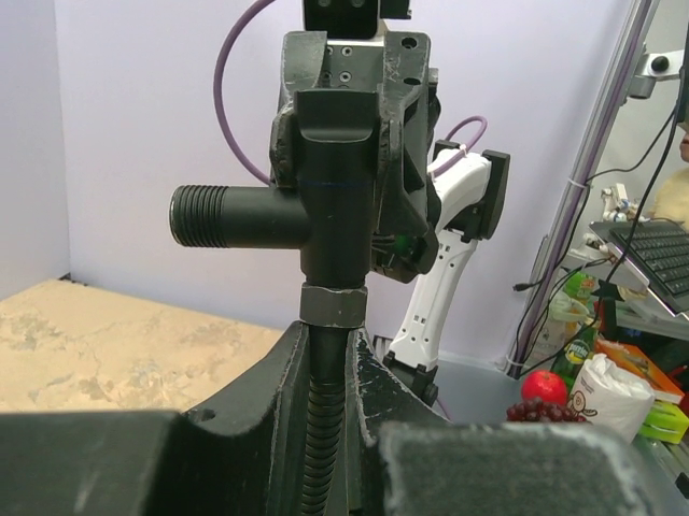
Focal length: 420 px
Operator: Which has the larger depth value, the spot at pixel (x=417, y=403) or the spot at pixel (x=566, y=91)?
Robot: spot at pixel (x=566, y=91)
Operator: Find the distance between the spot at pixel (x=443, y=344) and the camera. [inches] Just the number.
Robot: 36.6
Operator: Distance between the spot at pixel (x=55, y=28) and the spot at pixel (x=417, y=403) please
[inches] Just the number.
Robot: 41.4
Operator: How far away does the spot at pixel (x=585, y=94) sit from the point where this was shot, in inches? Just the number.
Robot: 28.8
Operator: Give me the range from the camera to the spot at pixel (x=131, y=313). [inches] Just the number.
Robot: 33.7
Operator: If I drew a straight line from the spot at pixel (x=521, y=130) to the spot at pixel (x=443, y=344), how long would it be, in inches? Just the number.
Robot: 18.4
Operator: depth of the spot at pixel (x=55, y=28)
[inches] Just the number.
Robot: 31.8
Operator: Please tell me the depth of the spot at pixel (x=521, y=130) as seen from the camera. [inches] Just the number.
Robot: 30.1
